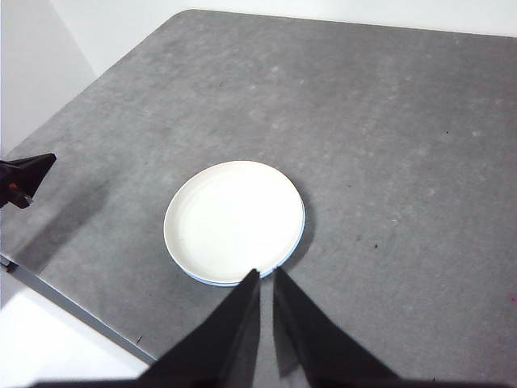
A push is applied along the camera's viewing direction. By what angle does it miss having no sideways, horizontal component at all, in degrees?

About 40 deg.

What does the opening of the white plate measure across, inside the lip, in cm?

About 20cm.

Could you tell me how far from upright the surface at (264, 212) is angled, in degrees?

About 86 deg.

